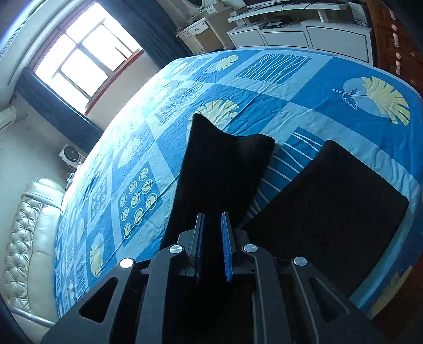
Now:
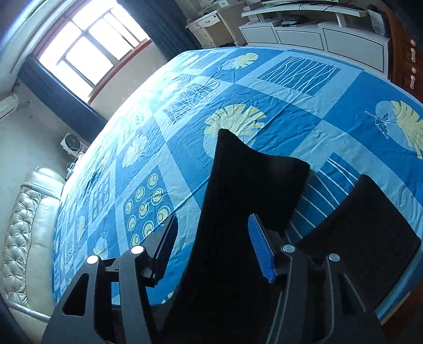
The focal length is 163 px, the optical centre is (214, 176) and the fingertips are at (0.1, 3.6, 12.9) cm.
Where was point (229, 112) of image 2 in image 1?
[208, 108]
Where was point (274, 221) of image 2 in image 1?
[241, 189]
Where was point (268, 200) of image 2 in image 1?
[234, 171]
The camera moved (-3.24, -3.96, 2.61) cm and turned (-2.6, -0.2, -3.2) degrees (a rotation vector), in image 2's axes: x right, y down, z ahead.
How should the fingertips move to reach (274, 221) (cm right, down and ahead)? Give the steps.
Same point in image 1: (241, 189)
Lens distortion: too large to triangulate
Depth by eye ~ 16.5 cm
Right of the camera ~ 6.5 cm
Down from the camera ~ 4.9 cm
Offset = (right, down, depth) - fingertips = (6.5, 4.9, 16.5) - (0.1, 3.6, 12.9) = (6.4, 1.3, 3.6) cm
Is that point where the fingertips would close? no
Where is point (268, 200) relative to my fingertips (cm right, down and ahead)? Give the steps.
Same point in image 1: (234, 171)
Lens distortion: small
Without the rotation = (234, 171) rotated by (2.6, 0.2, 3.2) degrees = (235, 165)
Disparity in y = 165 - 200 = -35 px
Pixels from centre = 165 - 176 = -11 px
Depth = (focal length * move down - pixels from centre * move ahead) / disparity = (163 * (-3.96) - (-11) * 2.61) / (-35) = (-645.48 - (-28.71)) / (-35) = -616.77 / (-35) = 17.6 cm
Right of the camera ~ 6.1 cm
Down from the camera ~ 2.7 cm
Offset = (right, down, depth) - fingertips = (6.1, 2.7, 17.6) - (0.1, 3.6, 12.9) = (6.0, -0.9, 4.7) cm
Is that point where the fingertips would close? no
